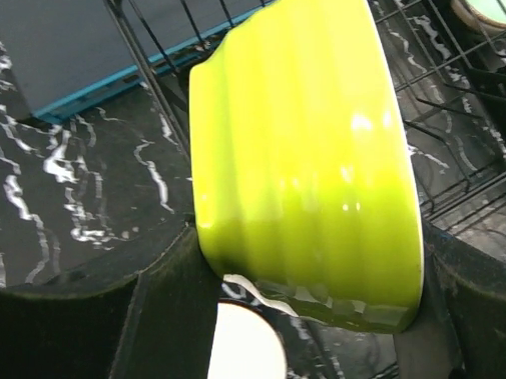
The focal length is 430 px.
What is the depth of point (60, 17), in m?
0.45
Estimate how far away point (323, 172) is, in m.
0.09
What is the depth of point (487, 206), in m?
0.48
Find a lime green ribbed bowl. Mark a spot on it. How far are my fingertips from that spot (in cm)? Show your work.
Where the fingertips would meet: at (303, 194), depth ≈ 14.9 cm
Lime green ribbed bowl: at (305, 150), depth ≈ 9.3 cm
Forward = object depth - fingertip depth = 9.3 - 14.9 = -5.6 cm
Right of the fingertips ≈ 0.1 cm
Down from the fingertips ≈ -1.6 cm
Distance = √(forward² + right² + down²) = √((-5.6)² + 0.1² + (-1.6)²) = 5.8 cm
